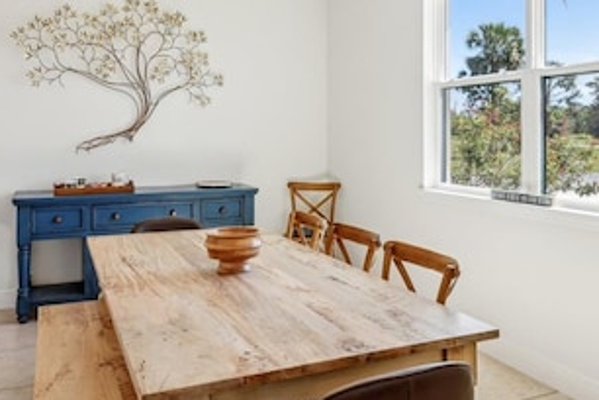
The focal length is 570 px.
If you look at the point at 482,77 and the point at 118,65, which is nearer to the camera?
the point at 482,77

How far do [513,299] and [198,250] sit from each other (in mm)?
1747

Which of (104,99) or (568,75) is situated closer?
(568,75)

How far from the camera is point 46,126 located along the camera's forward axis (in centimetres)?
426

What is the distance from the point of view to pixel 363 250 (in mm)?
4731

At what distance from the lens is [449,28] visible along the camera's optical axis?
3688 millimetres

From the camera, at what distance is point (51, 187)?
433cm

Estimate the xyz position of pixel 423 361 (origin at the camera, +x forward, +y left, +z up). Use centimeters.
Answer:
(159, -34, -43)

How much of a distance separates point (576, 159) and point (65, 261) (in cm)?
358

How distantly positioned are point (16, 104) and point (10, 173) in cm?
50

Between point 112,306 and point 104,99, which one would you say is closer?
point 112,306

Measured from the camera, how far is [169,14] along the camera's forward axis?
14.6 ft

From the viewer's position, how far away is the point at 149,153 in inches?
180

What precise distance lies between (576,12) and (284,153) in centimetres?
279

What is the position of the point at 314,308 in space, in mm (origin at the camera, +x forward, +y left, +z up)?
(1761, -47, -317)

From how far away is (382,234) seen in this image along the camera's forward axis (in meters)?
4.41

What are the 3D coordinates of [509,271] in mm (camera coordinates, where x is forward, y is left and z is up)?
(3163, -1160, -379)

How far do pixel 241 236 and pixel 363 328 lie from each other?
0.71m

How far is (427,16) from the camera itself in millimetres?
3734

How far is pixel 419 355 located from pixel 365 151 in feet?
10.1

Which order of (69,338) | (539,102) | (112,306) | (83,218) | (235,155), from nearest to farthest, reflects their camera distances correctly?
(112,306), (69,338), (539,102), (83,218), (235,155)

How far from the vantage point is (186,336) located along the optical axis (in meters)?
1.55

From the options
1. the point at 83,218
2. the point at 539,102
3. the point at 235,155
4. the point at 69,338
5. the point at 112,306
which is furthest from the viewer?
the point at 235,155
